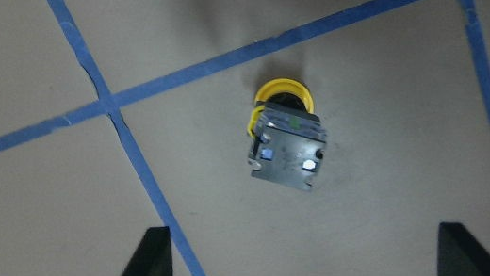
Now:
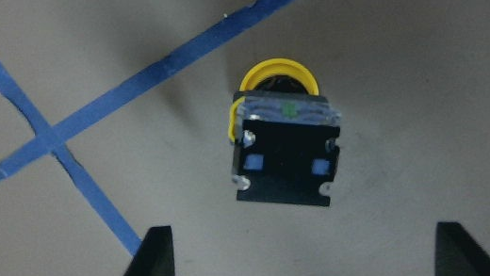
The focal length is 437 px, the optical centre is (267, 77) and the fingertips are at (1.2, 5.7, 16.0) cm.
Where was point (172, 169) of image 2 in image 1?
[196, 143]
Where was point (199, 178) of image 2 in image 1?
[214, 153]
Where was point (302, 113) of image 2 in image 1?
[303, 127]
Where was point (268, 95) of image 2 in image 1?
[281, 109]
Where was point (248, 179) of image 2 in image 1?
[260, 163]
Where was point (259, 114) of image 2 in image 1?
[274, 123]
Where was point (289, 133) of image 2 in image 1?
[292, 140]
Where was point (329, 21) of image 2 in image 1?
[330, 60]
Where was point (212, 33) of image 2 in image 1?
[244, 51]
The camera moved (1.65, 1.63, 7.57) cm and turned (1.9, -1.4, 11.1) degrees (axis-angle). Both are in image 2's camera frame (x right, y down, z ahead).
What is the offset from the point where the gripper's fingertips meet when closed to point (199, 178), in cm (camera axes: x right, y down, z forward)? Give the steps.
Match in image 1: (214, 153)
Lens distortion: small
Corrected for the turn = (214, 153) rotated by (-1.9, 1.4, -11.1) degrees = (241, 176)
Shift in x = 241 - 199 = 42 px
Pixels from centre = 241 - 267 = -26 px
Depth = (focal length × move right - pixels from centre × move ahead) / shift = (437 × 1.65 - (-26) × 7.57) / 42 = (721.05 - (-196.82)) / 42 = 917.87 / 42 = 21.9 cm
Right of the camera = (x - centre x) × depth / focal length = (199 - 267) × 21.9 / 437 = -3.4 cm
Down from the camera = (y - centre y) × depth / focal length = (178 - 77) × 21.9 / 437 = 5.1 cm
Offset = (right, down, depth) - fingertips = (-3.4, 5.1, 21.9) - (1.2, 5.7, 16.0) = (-4.6, -0.6, 5.9) cm
Between the fingers? no
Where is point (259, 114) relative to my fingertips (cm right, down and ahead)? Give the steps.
Match in image 1: (274, 123)
Lens distortion: small
Corrected for the turn = (274, 123) rotated by (-1.9, 1.4, -11.1) degrees = (295, 134)
Shift in x = 295 - 259 = 36 px
Pixels from centre = 295 - 267 = 28 px
Depth = (focal length × move right - pixels from centre × move ahead) / shift = (437 × 1.65 - 28 × 7.57) / 36 = (721.05 - 211.96) / 36 = 509.09 / 36 = 14.1 cm
Right of the camera = (x - centre x) × depth / focal length = (259 - 267) × 14.1 / 437 = -0.3 cm
Down from the camera = (y - centre y) × depth / focal length = (114 - 77) × 14.1 / 437 = 1.2 cm
Offset = (right, down, depth) - fingertips = (-0.3, 1.2, 14.1) - (1.2, 5.7, 16.0) = (-1.5, -4.5, -1.9) cm
Between the fingers? no
